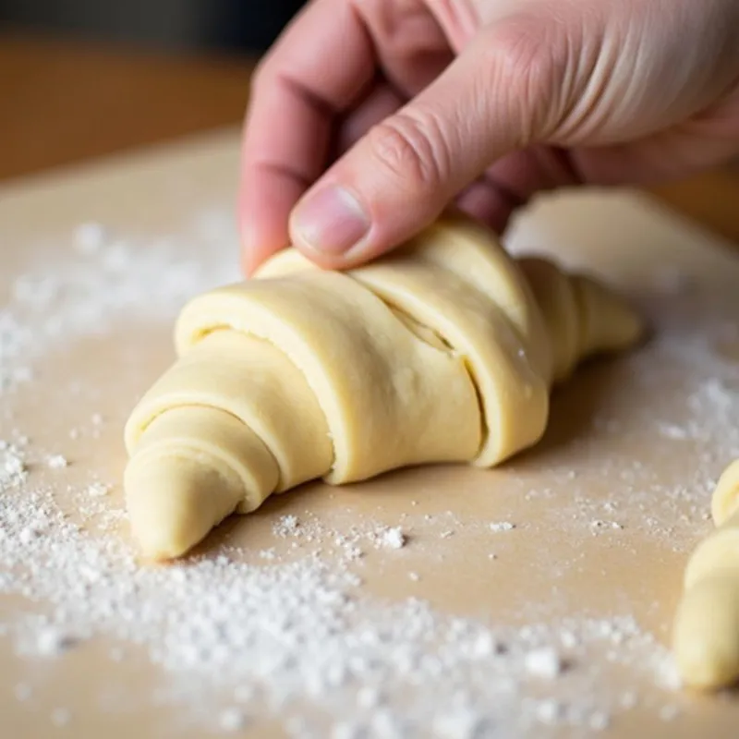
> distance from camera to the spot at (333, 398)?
39.3 cm
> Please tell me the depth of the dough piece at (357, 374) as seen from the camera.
39.5 cm
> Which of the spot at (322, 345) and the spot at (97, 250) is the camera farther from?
the spot at (97, 250)
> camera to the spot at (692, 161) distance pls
49.8 cm
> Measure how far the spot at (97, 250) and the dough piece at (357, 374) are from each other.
16.5 cm
